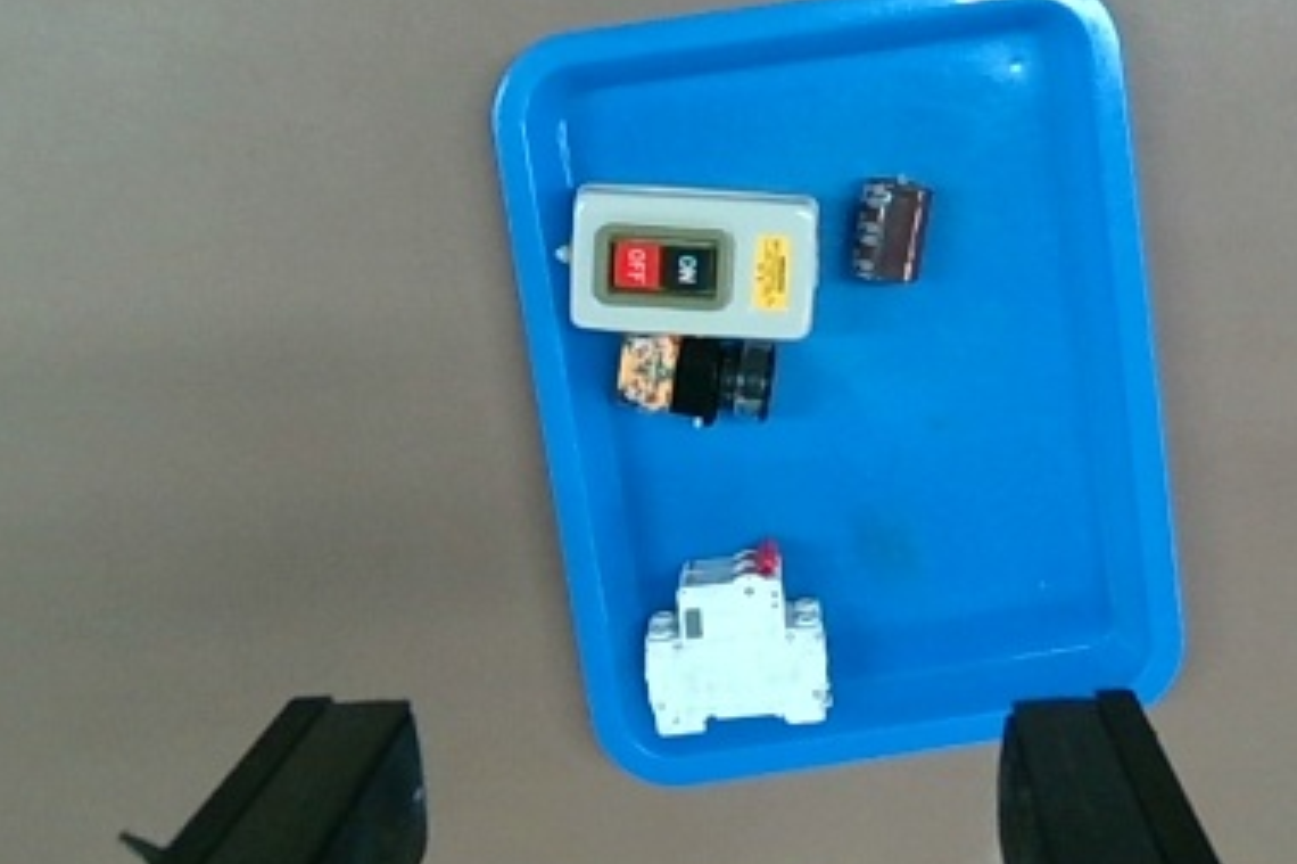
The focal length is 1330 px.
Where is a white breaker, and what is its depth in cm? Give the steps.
Pixel: (735, 650)
Edges: (646, 649), (823, 633)
Apparent size = sqrt((823 - 646)^2 + (649 - 633)^2) = 178 px
Real size: about 7.6 cm
Distance from the camera = focal length * real size / apparent size = 1330 * 7.6 / 178 = 56.8 cm
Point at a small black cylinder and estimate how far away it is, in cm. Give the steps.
Pixel: (889, 227)
Edges: (890, 179), (890, 281)
Apparent size = 281 - 179 = 102 px
Real size: about 4.3 cm
Distance from the camera = focal length * real size / apparent size = 1330 * 4.3 / 102 = 56.1 cm
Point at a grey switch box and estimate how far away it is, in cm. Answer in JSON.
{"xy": [687, 264], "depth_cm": 52.8}
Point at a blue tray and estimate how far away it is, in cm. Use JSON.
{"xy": [1110, 459], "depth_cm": 58.4}
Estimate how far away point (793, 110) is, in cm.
57.3
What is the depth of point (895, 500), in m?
0.597
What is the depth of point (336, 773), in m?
0.191
